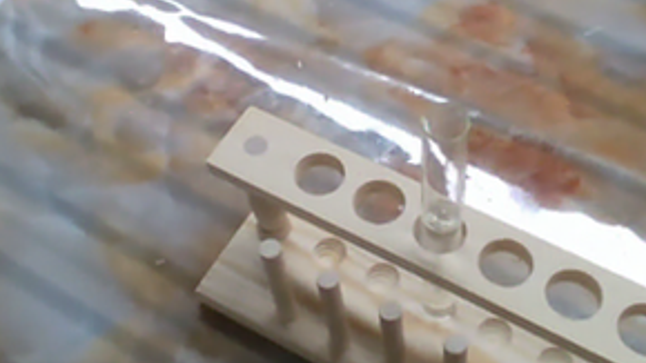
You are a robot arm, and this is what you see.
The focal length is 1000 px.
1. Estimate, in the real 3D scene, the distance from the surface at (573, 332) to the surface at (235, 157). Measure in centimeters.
15.8
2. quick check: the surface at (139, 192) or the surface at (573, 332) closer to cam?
surface at (573, 332)
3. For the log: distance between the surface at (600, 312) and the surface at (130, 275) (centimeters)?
23.3
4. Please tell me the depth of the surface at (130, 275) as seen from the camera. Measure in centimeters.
50.1
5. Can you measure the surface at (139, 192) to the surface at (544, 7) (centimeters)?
25.2
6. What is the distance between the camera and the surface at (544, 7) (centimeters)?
57.5
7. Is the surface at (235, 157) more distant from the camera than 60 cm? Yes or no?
No
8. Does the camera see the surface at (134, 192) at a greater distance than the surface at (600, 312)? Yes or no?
Yes
